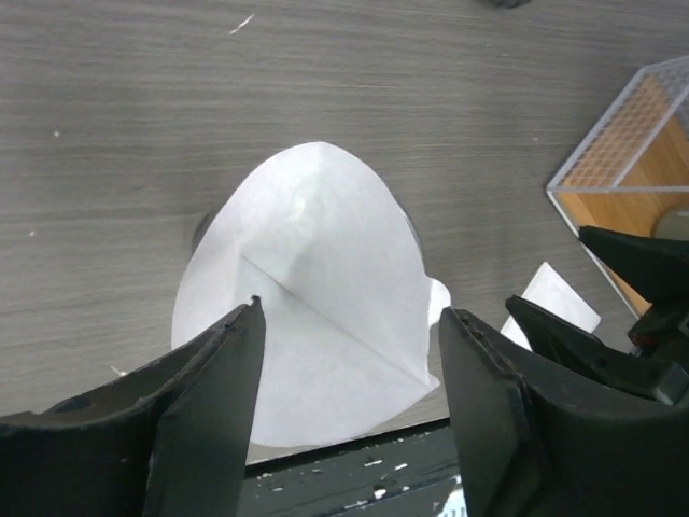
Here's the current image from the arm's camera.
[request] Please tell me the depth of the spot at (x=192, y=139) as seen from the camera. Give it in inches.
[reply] Roughly 14.5 in from the viewpoint.
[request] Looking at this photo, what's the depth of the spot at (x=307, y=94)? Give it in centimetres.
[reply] That's 39.6 cm.
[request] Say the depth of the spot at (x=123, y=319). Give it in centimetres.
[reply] Maybe 36.9 cm.
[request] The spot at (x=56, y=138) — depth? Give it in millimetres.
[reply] Its depth is about 338 mm.
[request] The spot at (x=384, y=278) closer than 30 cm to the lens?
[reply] yes
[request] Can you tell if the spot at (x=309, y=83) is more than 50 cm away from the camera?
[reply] no
